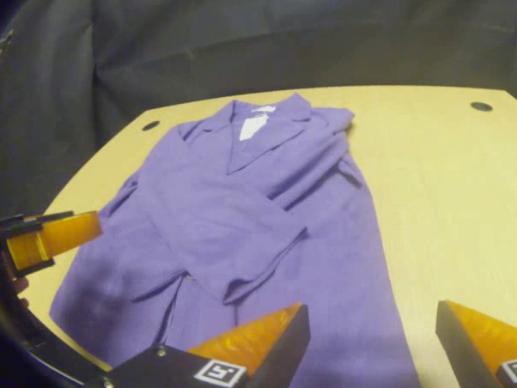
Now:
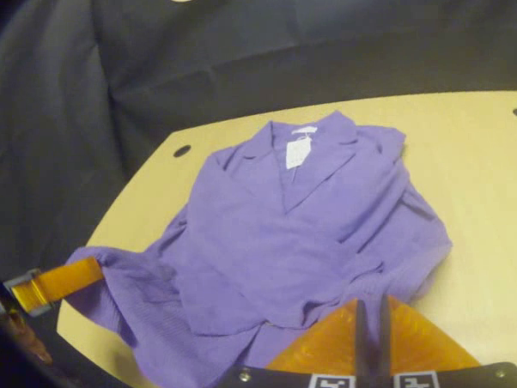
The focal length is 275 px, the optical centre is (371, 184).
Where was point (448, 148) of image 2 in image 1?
[396, 130]
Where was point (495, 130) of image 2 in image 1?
[448, 119]
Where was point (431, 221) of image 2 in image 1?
[360, 188]
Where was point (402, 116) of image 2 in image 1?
[359, 102]
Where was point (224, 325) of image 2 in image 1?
[148, 270]
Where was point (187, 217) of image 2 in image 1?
[139, 177]
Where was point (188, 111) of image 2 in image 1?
[163, 91]
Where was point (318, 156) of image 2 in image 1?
[269, 130]
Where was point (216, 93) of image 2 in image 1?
[191, 75]
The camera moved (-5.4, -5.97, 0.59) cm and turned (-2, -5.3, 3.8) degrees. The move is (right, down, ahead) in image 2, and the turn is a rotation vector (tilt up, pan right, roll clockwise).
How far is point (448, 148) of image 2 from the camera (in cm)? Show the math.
In image 1: (396, 130)
Lens distortion: too large to triangulate
Depth by eye ~ 46.4 cm
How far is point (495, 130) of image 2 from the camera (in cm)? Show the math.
In image 1: (448, 119)
Lens distortion: too large to triangulate
Depth by eye ~ 49.4 cm
